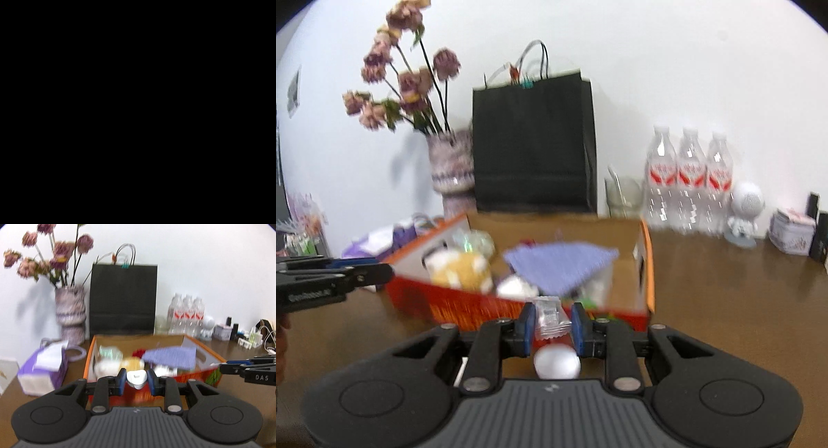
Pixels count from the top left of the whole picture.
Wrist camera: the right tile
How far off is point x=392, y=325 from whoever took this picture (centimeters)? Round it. 29 cm.
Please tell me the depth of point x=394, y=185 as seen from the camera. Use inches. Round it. 31 in.
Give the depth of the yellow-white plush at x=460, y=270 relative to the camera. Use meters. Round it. 0.31 m.
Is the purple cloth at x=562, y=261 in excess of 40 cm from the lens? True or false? False.
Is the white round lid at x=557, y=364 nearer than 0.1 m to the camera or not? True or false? False.
